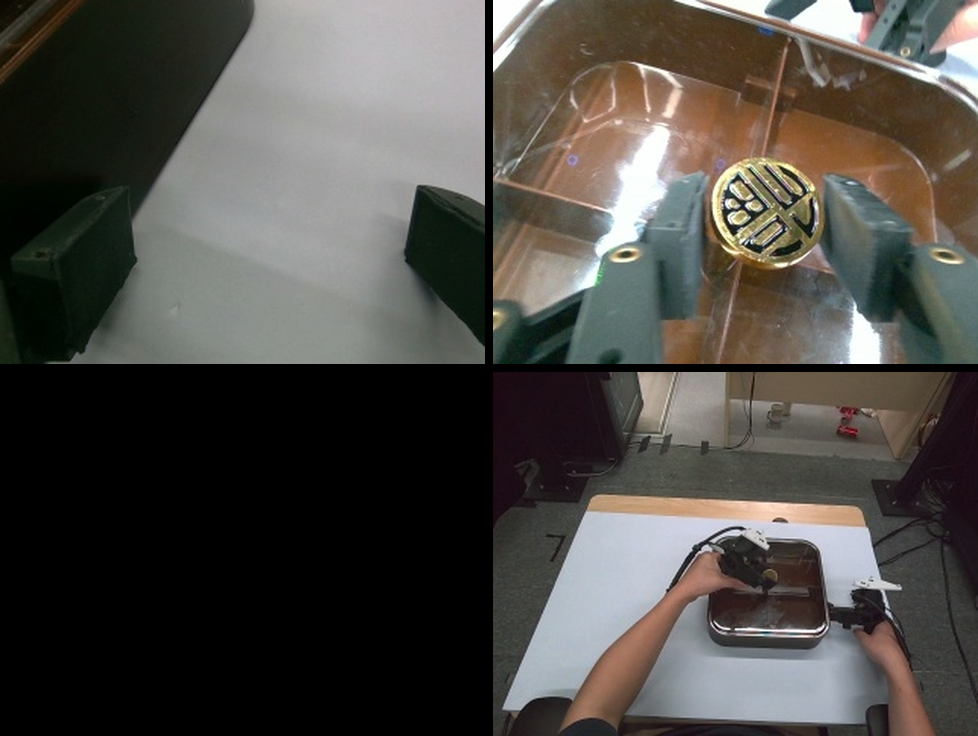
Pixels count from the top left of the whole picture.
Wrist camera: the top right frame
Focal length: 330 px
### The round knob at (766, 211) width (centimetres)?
3.1 cm

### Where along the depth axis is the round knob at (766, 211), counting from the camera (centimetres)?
9.3 cm

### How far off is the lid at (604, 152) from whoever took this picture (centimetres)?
18.8 cm

